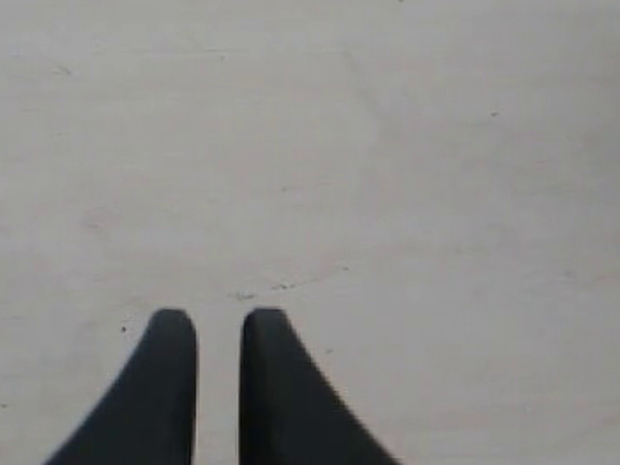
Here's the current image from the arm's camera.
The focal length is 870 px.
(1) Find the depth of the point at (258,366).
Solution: 4.0 inches
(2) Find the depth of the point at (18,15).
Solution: 20.5 inches
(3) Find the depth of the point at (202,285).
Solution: 14.1 inches
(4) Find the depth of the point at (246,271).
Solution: 14.4 inches
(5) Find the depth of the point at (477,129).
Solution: 17.4 inches
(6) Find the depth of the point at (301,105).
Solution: 17.9 inches
